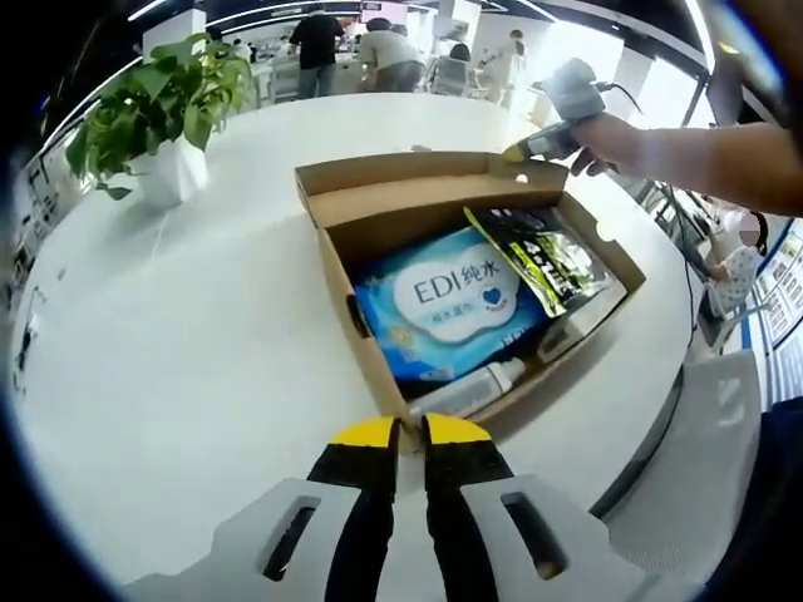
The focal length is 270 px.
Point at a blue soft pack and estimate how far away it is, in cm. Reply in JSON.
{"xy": [444, 301], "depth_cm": 21.1}
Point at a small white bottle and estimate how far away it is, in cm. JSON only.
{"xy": [481, 388], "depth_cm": 18.4}
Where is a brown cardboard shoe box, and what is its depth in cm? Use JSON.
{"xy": [399, 210], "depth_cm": 19.6}
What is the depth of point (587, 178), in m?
0.57
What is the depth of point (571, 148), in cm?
25.0
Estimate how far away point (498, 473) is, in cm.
6.5
